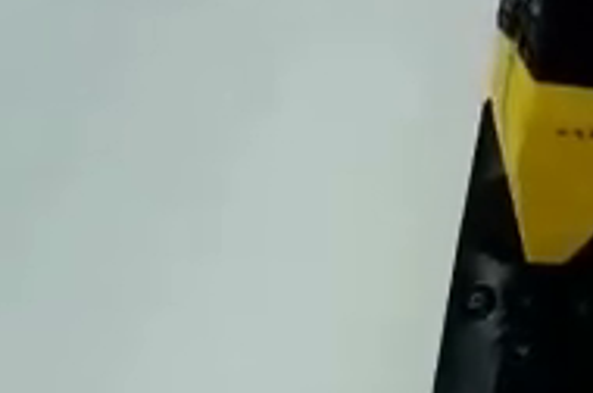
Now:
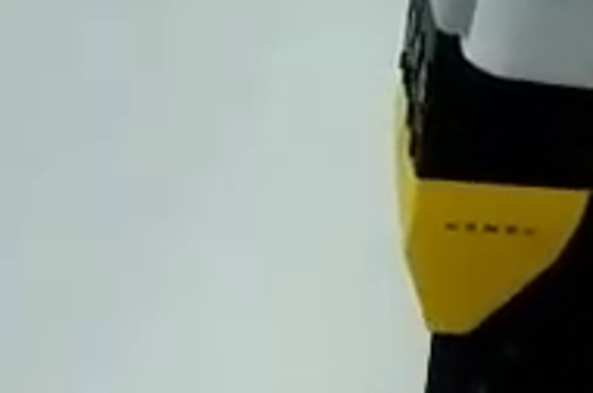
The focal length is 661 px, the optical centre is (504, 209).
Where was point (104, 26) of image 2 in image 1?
[136, 20]
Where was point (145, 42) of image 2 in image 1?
[178, 33]
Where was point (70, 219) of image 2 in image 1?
[107, 197]
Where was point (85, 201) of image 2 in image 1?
[123, 180]
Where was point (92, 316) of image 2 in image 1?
[130, 286]
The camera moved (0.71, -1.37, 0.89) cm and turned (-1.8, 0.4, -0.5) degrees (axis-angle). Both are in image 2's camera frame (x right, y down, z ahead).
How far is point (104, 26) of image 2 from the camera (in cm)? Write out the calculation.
In image 1: (136, 20)
Lens distortion: too large to triangulate
Depth ≈ 22.1 cm
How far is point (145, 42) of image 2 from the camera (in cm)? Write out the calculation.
In image 1: (178, 33)
Lens distortion: too large to triangulate
Depth ≈ 21.4 cm
